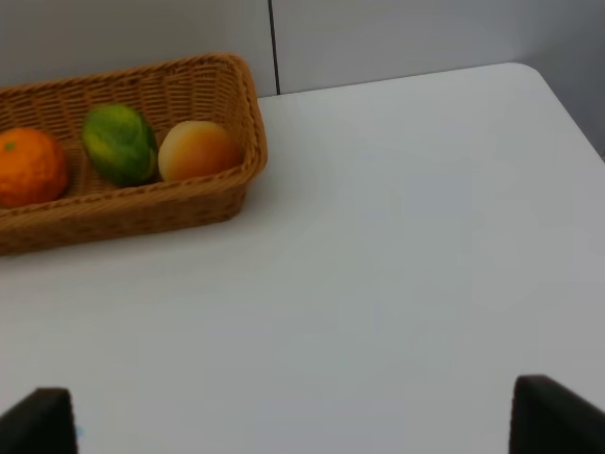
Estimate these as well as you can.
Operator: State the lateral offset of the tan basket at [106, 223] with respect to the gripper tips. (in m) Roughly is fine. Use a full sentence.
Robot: I need to move sideways to line up with the tan basket at [106, 223], and the move is 0.14 m left.
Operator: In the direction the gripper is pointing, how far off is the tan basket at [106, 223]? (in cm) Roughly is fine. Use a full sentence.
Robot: The approach-axis offset between the TCP and the tan basket at [106, 223] is 40 cm.
